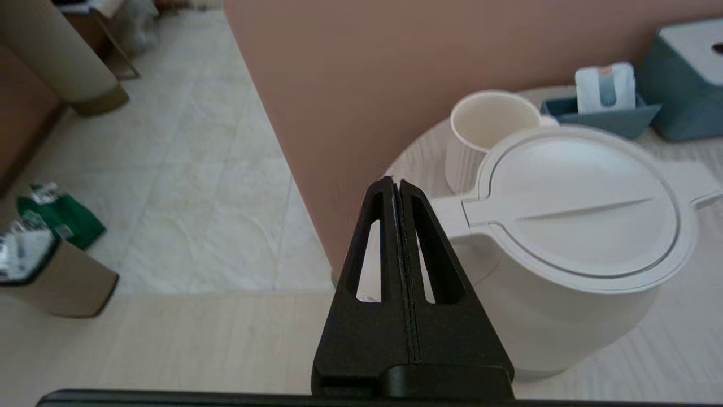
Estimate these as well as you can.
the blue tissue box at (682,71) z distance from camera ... 42.2 centimeters
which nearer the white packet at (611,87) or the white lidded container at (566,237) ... the white lidded container
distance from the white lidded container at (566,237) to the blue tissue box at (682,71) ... 37.2 centimeters
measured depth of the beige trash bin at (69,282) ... 112.2 centimeters
